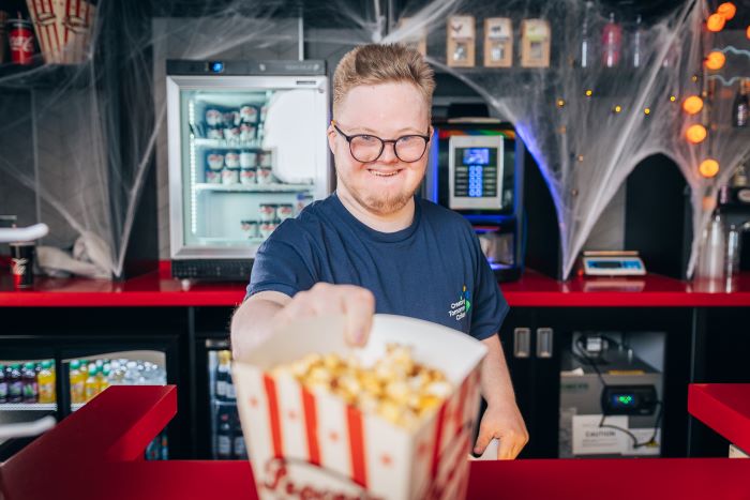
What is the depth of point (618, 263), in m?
2.920
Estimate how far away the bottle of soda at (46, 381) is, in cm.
256.9
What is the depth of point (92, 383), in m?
2.586
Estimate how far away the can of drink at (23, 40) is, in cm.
270.9
